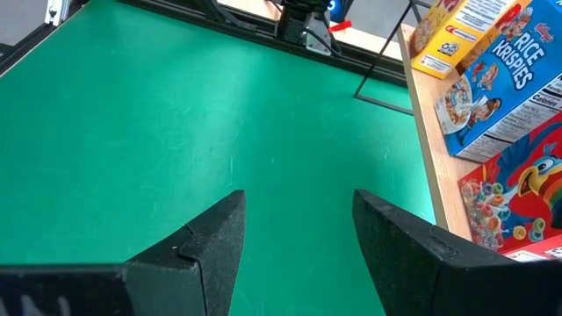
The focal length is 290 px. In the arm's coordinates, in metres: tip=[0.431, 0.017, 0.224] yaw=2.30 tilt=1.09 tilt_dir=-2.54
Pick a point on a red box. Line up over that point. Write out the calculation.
Red box: at (512, 188)
Where the gripper would land: below the picture
Error right in the picture: about 0.163 m
Error up in the picture: about 0.055 m
Picture right, in the arm's axes = (cos(yaw), sin(yaw)) = (cos(2.30), sin(2.30)) = (-0.666, 0.746)
Picture up, in the arm's axes = (-sin(yaw), cos(yaw)) = (-0.746, -0.666)
Move = error right * picture right + error up * picture up = 0.163 * (-0.666, 0.746) + 0.055 * (-0.746, -0.666) = (-0.150, 0.085) m
Goal = tip + move = (0.431, 0.017) + (-0.150, 0.085) = (0.281, 0.102) m
Length of the move = sqrt((-0.150)^2 + 0.085^2) = 0.172 m
Lined up already (within 0.02 m)? 0.172 >= 0.02, so no
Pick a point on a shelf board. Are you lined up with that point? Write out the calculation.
Shelf board: at (448, 168)
Where the gripper would land: below the picture
Error right in the picture: about 0.163 m
Error up in the picture: about 0.103 m
Picture right, in the arm's axes = (cos(yaw), sin(yaw)) = (cos(2.30), sin(2.30)) = (-0.666, 0.746)
Picture up, in the arm's axes = (-sin(yaw), cos(yaw)) = (-0.746, -0.666)
Move = error right * picture right + error up * picture up = 0.163 * (-0.666, 0.746) + 0.103 * (-0.746, -0.666) = (-0.185, 0.053) m
Goal = tip + move = (0.431, 0.017) + (-0.185, 0.053) = (0.246, 0.070) m
Length of the move = sqrt((-0.185)^2 + 0.053^2) = 0.192 m
Lined up (within 0.02 m)? 0.192 >= 0.02, so no
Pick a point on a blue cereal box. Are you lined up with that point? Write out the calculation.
Blue cereal box: at (502, 99)
Where the gripper would land: below the picture
Error right in the picture: about 0.174 m
Error up in the picture: about 0.125 m
Picture right, in the arm's axes = (cos(yaw), sin(yaw)) = (cos(2.30), sin(2.30)) = (-0.666, 0.746)
Picture up, in the arm's axes = (-sin(yaw), cos(yaw)) = (-0.746, -0.666)
Move = error right * picture right + error up * picture up = 0.174 * (-0.666, 0.746) + 0.125 * (-0.746, -0.666) = (-0.209, 0.047) m
Goal = tip + move = (0.431, 0.017) + (-0.209, 0.047) = (0.222, 0.064) m
Length of the move = sqrt((-0.209)^2 + 0.047^2) = 0.214 m
Lined up (within 0.02 m)? 0.214 >= 0.02, so no
